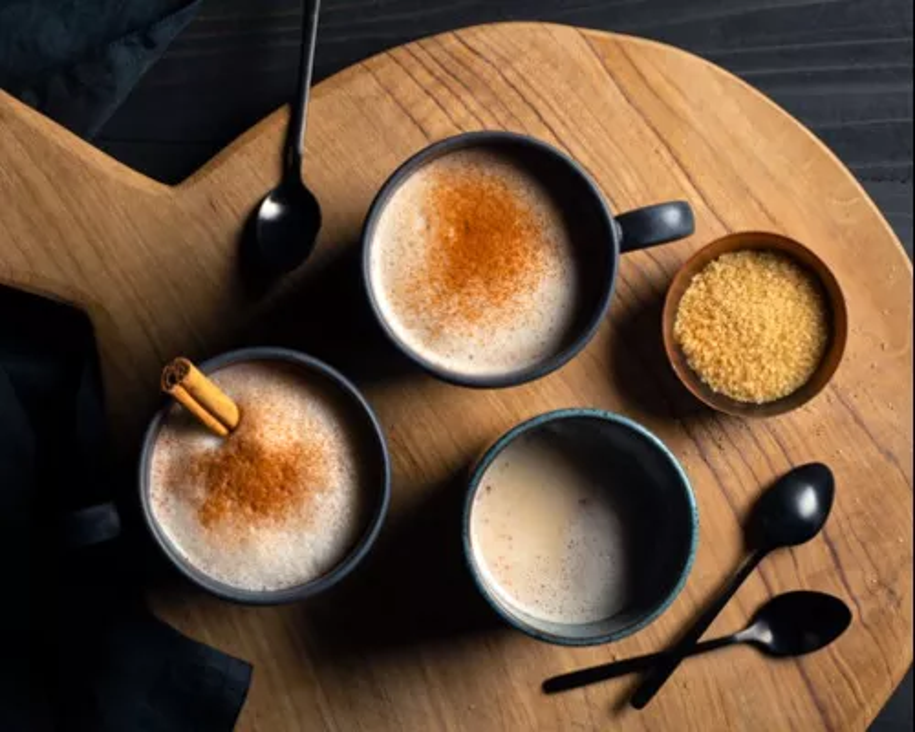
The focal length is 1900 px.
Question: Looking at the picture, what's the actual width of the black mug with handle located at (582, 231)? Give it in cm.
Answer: approximately 8.3 cm

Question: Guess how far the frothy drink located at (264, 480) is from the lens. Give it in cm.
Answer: approximately 65.3 cm

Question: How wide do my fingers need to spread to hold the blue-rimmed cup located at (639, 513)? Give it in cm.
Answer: approximately 8.3 cm

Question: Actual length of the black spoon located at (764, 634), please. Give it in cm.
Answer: approximately 11.4 cm

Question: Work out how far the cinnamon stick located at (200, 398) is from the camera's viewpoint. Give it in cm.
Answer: approximately 62.5 cm

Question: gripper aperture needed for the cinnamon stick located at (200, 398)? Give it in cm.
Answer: approximately 1.2 cm

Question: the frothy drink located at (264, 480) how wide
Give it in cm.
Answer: approximately 7.9 cm

